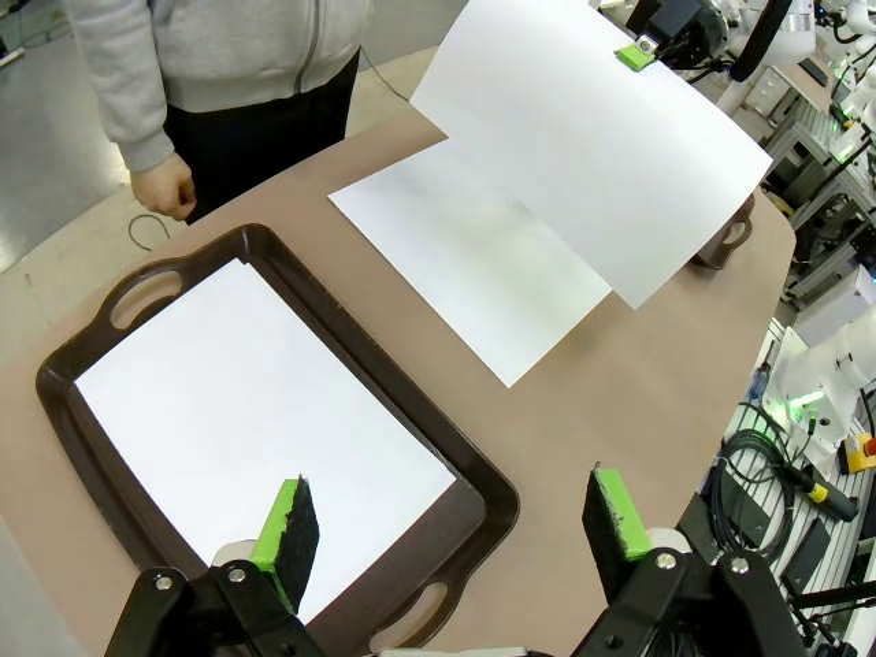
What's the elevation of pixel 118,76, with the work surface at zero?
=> about 0.138 m
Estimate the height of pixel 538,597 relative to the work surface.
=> about 0.000 m
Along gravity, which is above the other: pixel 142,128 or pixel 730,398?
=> pixel 142,128
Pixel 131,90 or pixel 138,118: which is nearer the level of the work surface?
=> pixel 138,118
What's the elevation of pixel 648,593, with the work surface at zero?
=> about 0.351 m
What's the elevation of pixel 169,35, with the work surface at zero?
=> about 0.157 m
